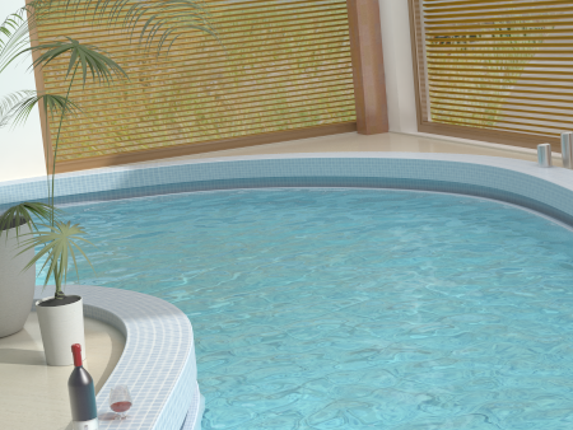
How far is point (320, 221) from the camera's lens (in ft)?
34.0

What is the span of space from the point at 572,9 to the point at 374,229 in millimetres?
3271

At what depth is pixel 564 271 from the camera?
25.9 feet

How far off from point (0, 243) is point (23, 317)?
1.68 feet

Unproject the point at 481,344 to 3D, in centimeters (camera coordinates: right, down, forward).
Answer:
(108, 72, 648)

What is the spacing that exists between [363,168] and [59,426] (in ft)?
23.9

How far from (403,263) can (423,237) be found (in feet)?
2.95

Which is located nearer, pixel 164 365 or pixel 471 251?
pixel 164 365

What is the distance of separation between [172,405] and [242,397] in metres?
0.92

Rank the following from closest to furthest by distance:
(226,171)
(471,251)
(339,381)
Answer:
1. (339,381)
2. (471,251)
3. (226,171)

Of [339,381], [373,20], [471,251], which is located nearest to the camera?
[339,381]

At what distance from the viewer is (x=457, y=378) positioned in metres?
5.95

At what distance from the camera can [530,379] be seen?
19.2ft

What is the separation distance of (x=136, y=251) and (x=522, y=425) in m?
5.14

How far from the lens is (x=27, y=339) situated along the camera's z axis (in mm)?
6365

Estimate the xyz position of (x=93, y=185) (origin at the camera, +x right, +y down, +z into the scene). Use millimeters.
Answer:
(-2170, -336, 12583)

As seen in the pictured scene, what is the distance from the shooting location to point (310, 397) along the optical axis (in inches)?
229

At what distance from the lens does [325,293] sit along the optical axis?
25.8 ft

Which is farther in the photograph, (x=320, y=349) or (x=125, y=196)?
(x=125, y=196)

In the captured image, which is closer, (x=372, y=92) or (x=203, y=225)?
(x=203, y=225)

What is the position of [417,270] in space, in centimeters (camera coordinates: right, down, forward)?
(93, 40, 828)

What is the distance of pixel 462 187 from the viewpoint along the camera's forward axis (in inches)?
438

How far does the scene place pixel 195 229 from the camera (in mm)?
10543
